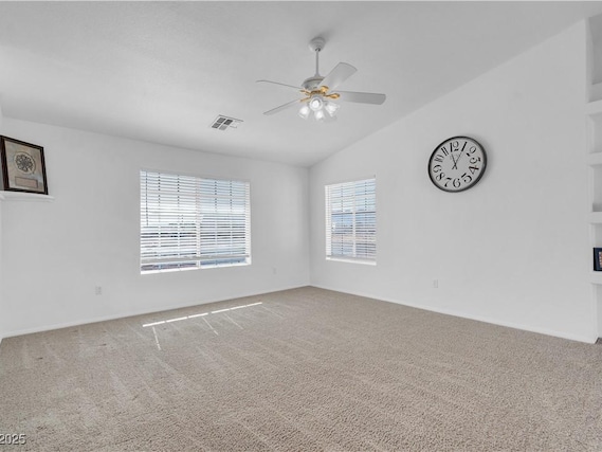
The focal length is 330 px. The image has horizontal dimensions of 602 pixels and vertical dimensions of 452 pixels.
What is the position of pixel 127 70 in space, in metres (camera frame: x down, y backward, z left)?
(-1.46, -3.12, 1.63)

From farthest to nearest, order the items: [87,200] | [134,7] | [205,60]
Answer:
1. [87,200]
2. [205,60]
3. [134,7]

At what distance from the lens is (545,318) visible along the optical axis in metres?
3.64

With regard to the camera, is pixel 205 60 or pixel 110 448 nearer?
pixel 110 448

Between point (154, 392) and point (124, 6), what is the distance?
282 centimetres

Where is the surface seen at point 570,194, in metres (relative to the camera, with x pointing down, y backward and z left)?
(-0.34, -3.46, -2.85)

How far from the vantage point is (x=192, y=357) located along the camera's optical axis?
3135 millimetres

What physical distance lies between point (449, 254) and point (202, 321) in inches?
134

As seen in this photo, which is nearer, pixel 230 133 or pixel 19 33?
pixel 19 33

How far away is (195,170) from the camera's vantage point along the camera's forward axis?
529cm

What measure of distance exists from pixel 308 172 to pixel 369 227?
1881 mm

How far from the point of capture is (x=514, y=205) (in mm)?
3879

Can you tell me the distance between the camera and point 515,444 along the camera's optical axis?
71.9 inches

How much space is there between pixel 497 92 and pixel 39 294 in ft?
19.8

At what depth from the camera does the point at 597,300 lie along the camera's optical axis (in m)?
3.50

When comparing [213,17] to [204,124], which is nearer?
[213,17]

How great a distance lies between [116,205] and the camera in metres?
4.54

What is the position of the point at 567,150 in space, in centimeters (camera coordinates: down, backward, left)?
(-80, -348, -283)

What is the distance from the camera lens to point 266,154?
575 cm

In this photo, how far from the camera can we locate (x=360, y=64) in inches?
134

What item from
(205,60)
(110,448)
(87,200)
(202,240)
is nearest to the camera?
(110,448)

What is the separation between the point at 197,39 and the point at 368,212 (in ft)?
12.3

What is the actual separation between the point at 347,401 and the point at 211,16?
3033mm
